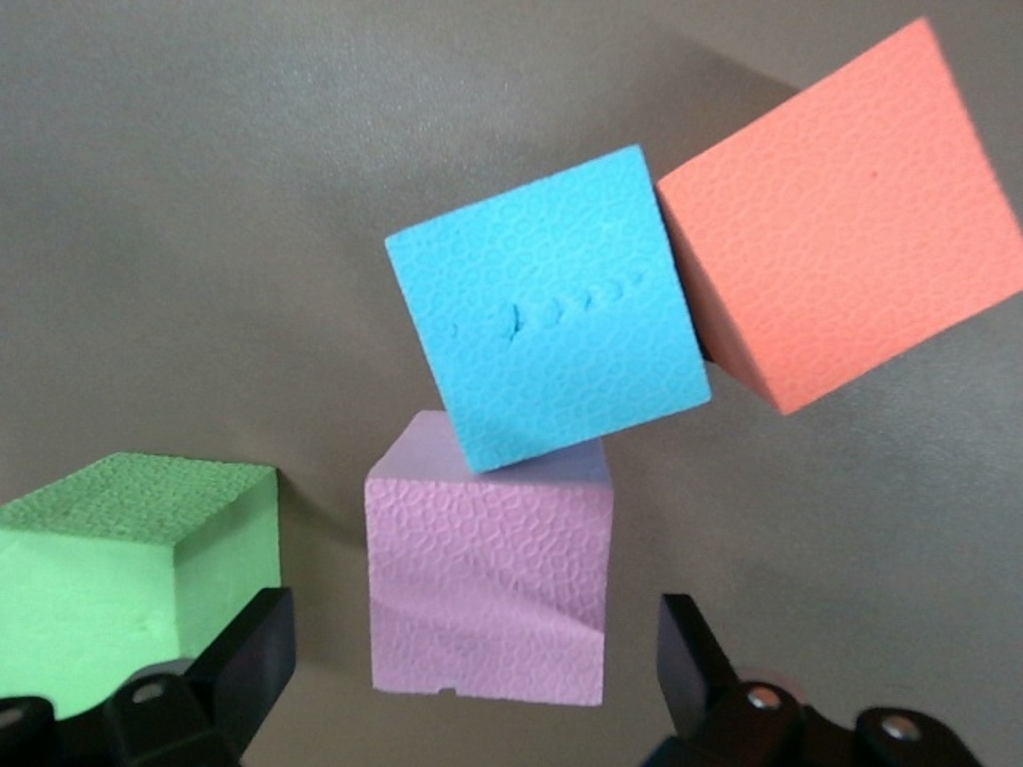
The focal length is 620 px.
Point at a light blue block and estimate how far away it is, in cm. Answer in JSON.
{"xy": [552, 312], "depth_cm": 13.9}
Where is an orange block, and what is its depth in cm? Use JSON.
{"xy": [847, 240], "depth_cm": 13.0}
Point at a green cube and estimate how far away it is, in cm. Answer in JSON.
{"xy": [136, 560], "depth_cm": 16.5}
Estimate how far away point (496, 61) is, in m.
0.185
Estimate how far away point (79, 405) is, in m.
0.220
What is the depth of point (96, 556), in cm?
16.5
